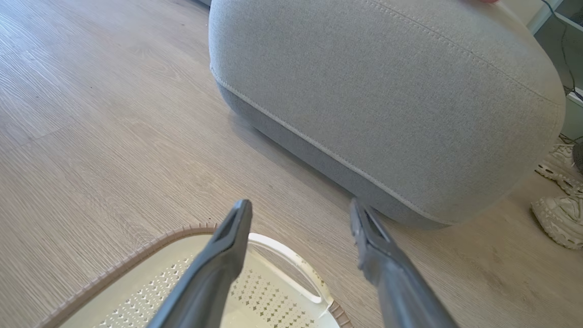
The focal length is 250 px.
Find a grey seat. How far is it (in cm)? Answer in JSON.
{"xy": [391, 101], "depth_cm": 33.9}
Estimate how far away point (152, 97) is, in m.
0.57
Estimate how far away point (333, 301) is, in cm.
23.8
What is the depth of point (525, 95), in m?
0.28
